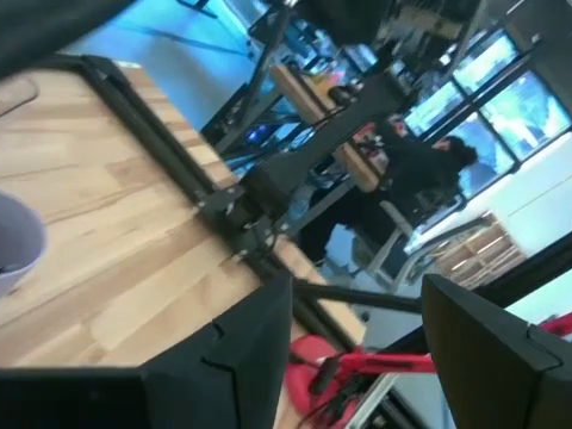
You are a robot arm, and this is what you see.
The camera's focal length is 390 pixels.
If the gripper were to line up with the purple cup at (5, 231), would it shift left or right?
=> left
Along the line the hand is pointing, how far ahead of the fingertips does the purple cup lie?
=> 17.0 centimeters
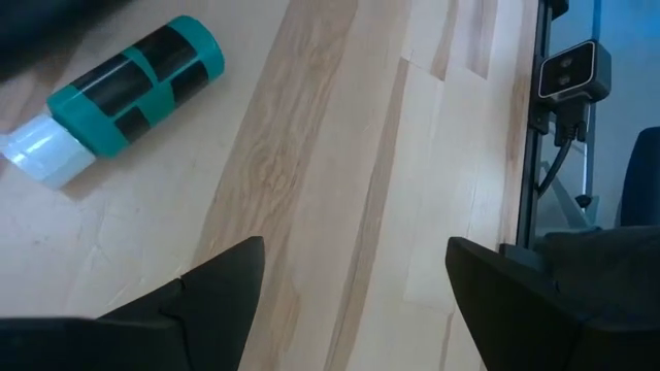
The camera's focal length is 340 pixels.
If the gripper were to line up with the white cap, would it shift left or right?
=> left
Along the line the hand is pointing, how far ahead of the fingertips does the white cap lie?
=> 3.4 centimeters
